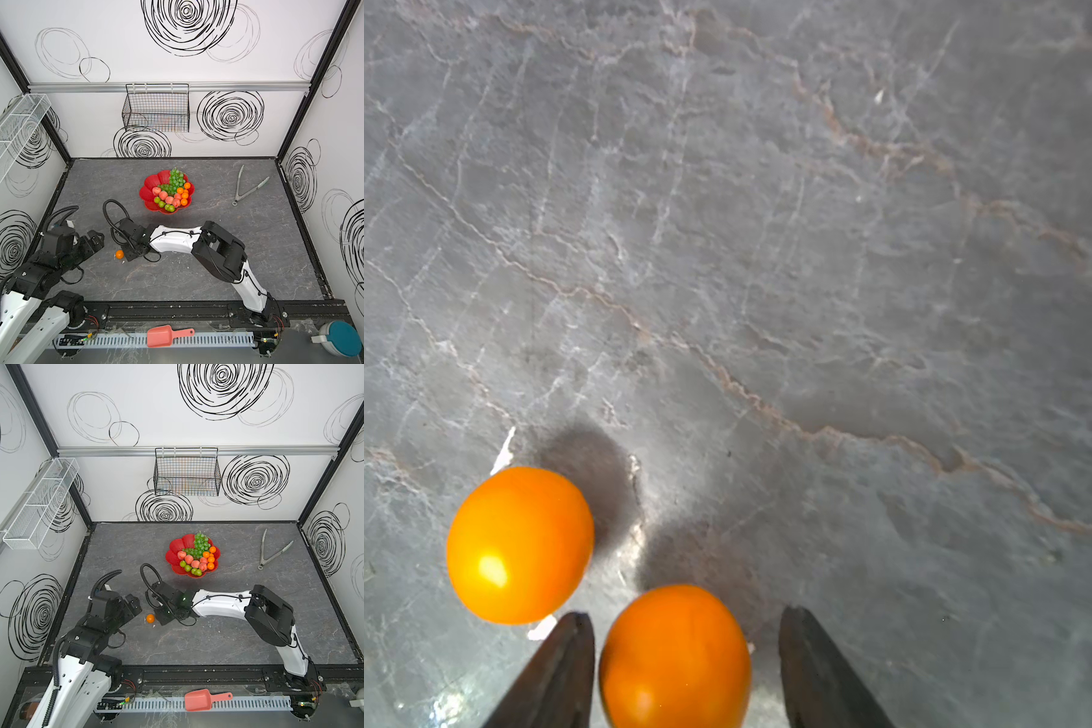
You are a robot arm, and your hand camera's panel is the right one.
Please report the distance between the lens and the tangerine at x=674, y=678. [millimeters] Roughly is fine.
83 millimeters
